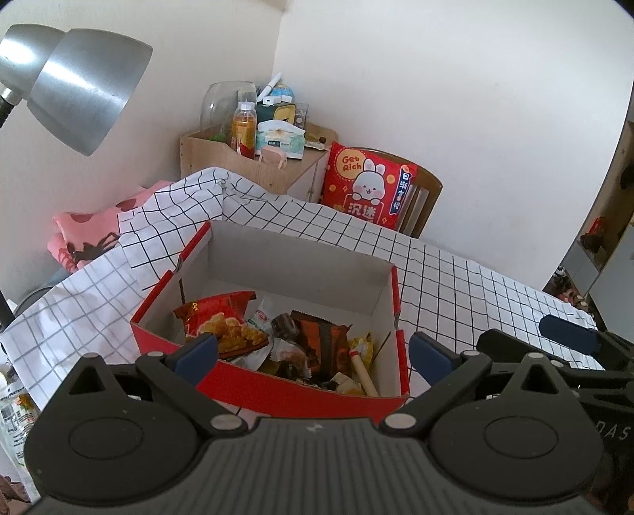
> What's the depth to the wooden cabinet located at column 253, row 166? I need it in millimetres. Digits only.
707
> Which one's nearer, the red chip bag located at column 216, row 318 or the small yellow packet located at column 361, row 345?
red chip bag
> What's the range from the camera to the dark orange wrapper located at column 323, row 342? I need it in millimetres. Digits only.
351
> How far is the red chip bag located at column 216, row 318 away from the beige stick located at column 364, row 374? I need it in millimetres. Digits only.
182
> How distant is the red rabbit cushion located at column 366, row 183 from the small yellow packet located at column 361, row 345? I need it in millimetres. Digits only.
852
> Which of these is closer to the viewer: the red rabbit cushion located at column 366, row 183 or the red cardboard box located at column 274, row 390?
red cardboard box
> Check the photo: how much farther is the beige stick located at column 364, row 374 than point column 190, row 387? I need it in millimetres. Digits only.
263
